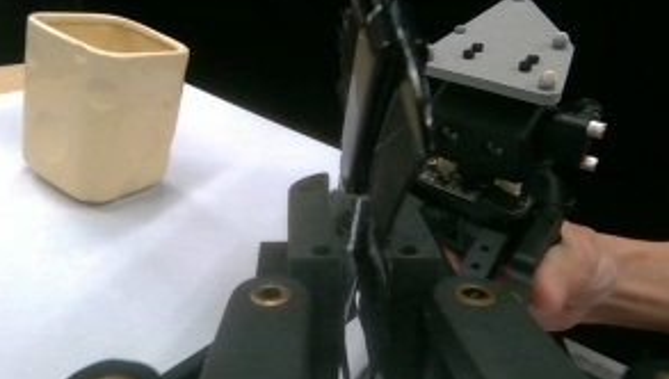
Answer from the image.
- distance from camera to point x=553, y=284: 187 mm
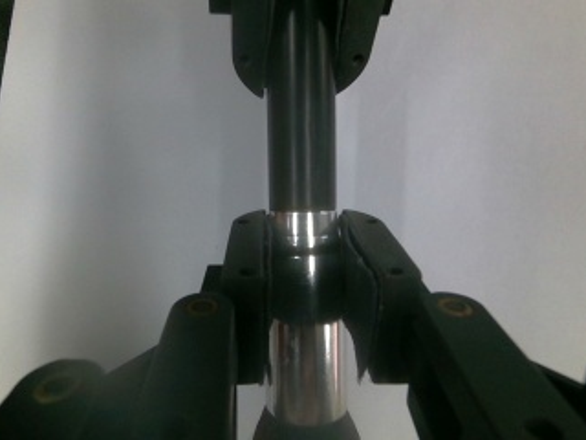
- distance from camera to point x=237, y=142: 157 mm
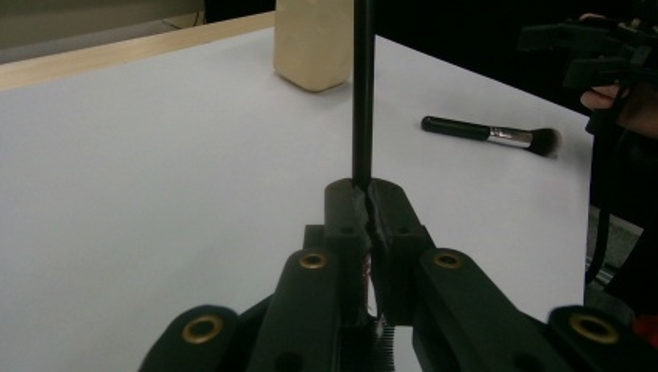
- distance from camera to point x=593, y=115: 358 mm
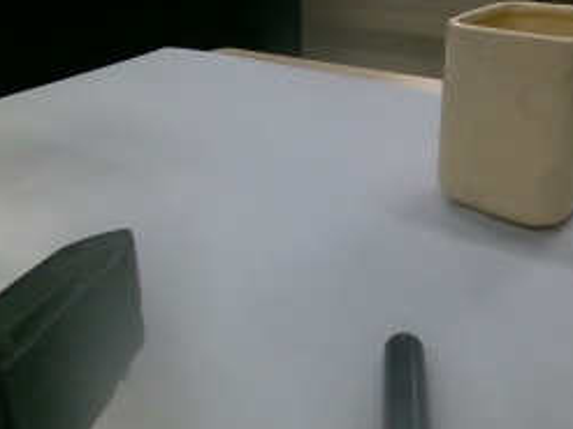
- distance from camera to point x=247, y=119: 464 mm
